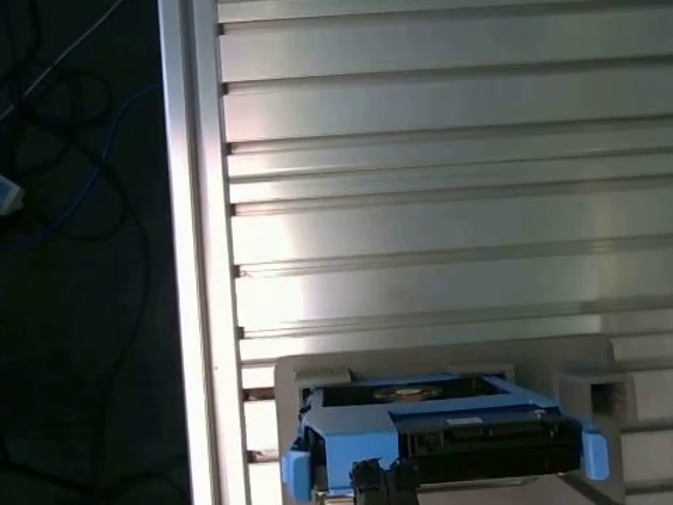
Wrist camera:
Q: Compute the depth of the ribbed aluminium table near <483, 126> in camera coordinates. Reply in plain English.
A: The distance from the camera to the ribbed aluminium table near <483, 126> is 365 mm.
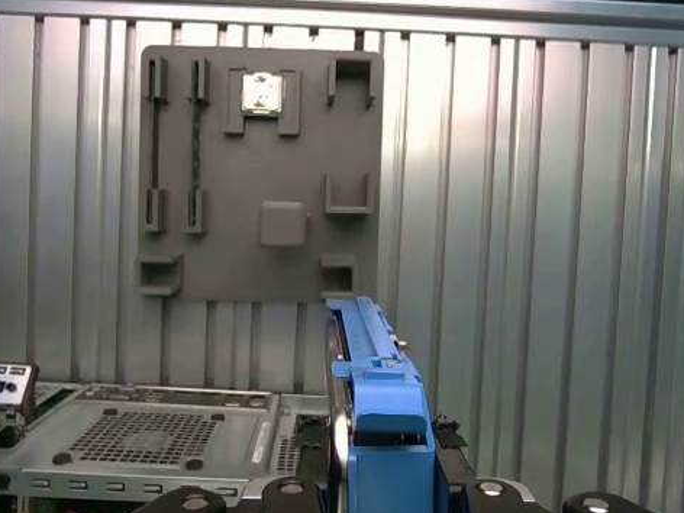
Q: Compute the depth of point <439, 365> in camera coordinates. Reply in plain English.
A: The distance from the camera to point <439, 365> is 514 mm.
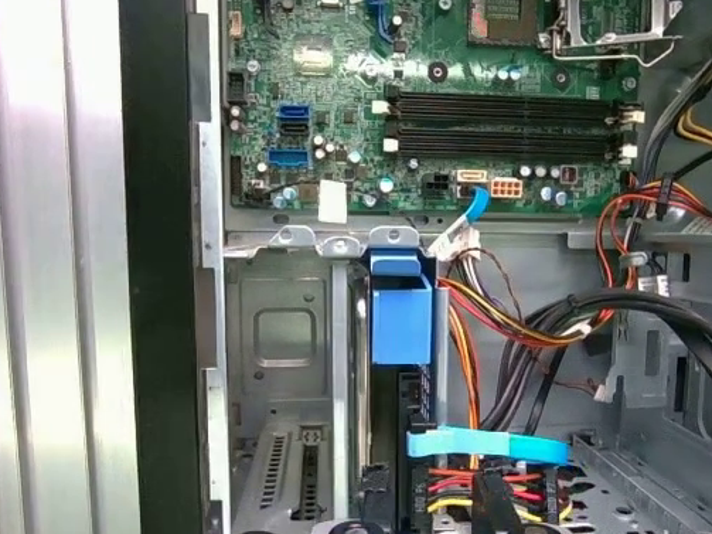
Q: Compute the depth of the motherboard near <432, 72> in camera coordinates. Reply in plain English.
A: The distance from the camera to the motherboard near <432, 72> is 332 mm.
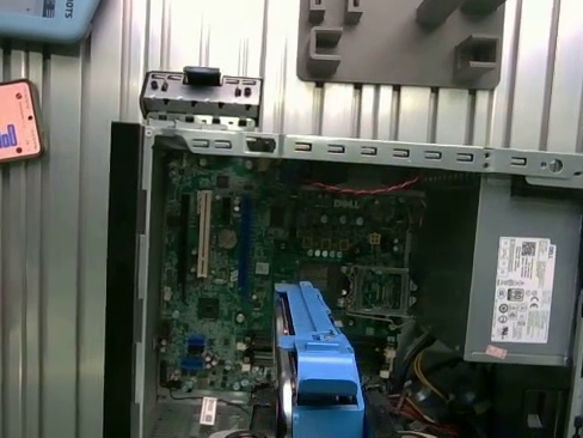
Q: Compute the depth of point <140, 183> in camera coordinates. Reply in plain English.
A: The distance from the camera to point <140, 183> is 316 mm.
